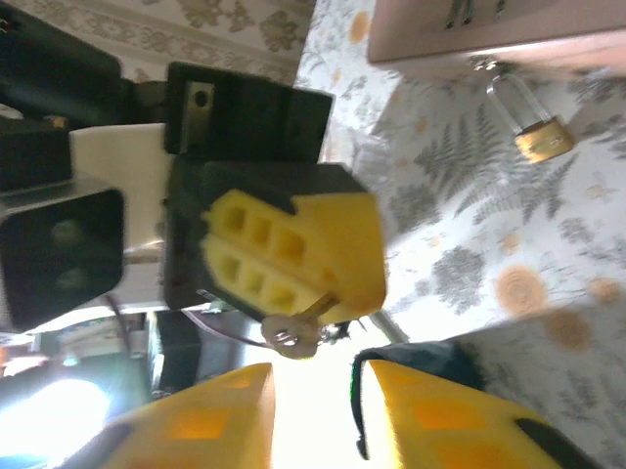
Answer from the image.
* **depth excess of the small brass padlock located at (x=540, y=138) over point (x=132, y=170):** 0.121m
* **camera-nearest of point (x=189, y=196) and the pink box located at (x=489, y=39):** point (x=189, y=196)
* **the small brass padlock located at (x=540, y=138) to the pink box located at (x=489, y=39) straight line:** 0.081m
* **point (x=124, y=148) depth value:** 0.143m
* **point-to-point distance point (x=132, y=170)–point (x=224, y=180):** 0.047m
* **camera distance difference point (x=168, y=60) vs point (x=360, y=221):** 0.502m
* **point (x=189, y=196) / point (x=168, y=60) distance:** 0.586m
* **farther one between point (x=602, y=363) and point (x=224, y=180):** point (x=602, y=363)
